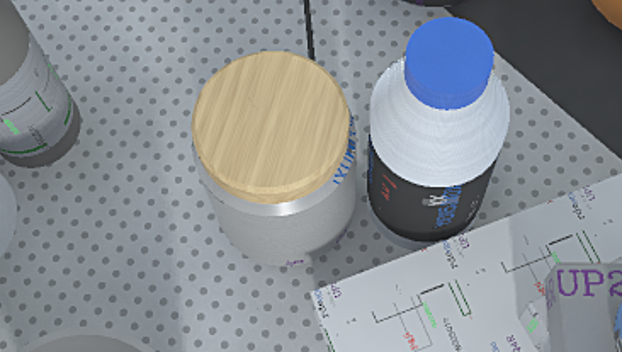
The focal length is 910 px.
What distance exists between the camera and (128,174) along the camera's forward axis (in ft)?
1.510

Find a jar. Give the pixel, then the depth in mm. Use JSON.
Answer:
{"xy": [277, 157], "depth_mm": 355}

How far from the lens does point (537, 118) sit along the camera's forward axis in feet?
1.515

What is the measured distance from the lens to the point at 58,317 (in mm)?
434

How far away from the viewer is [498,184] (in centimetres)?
45.0

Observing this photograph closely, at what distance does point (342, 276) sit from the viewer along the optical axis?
17.16 inches

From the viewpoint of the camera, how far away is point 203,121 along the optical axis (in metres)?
0.362

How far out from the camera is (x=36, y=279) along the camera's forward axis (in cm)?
44.2

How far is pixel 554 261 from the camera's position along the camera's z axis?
0.401m
